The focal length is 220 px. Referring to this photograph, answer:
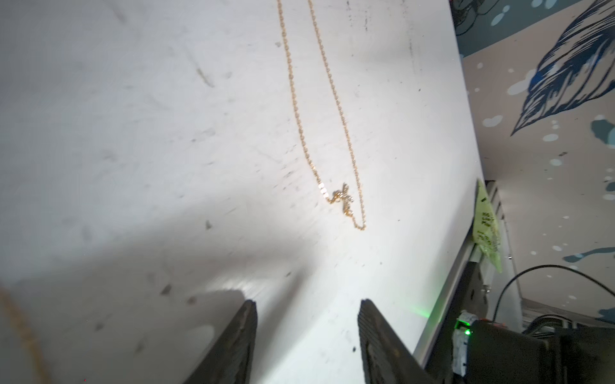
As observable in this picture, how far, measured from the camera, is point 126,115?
7.5 centimetres

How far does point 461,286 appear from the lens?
0.819ft

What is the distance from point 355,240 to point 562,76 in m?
0.398

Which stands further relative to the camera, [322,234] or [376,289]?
[376,289]

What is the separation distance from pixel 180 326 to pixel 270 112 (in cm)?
9.5

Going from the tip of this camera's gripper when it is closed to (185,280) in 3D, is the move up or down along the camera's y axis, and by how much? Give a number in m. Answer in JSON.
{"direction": "up", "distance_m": 0.017}

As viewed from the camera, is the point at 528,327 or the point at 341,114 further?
the point at 528,327

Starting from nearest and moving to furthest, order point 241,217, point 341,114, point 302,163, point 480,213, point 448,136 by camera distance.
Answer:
1. point 241,217
2. point 302,163
3. point 341,114
4. point 448,136
5. point 480,213

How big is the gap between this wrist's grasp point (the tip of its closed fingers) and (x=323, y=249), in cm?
3.9

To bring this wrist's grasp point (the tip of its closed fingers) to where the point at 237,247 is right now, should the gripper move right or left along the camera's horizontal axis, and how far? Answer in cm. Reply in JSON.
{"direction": "left", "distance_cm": 3.1}

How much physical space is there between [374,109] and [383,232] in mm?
91

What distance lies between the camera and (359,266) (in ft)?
0.484

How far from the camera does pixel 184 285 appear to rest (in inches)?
3.27

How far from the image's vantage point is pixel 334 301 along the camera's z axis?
13.1 cm

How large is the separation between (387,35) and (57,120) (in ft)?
0.731

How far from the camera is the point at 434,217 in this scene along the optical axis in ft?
0.751

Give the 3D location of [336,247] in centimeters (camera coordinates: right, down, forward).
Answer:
(1.9, 3.5, 13.5)

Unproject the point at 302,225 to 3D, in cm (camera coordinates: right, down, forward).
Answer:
(-0.2, 1.9, 12.0)

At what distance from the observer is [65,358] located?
0.207 feet

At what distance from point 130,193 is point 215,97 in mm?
49

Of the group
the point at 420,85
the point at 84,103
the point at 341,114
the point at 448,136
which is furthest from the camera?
the point at 448,136

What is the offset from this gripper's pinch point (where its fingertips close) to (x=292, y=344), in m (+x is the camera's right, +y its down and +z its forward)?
(-0.007, 0.025, 0.016)

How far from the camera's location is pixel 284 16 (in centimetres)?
12.2

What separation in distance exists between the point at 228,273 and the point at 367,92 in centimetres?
15.1

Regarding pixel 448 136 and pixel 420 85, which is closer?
pixel 420 85

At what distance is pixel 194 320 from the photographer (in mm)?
84

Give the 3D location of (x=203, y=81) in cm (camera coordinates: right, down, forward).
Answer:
(-4.4, -4.3, 9.2)
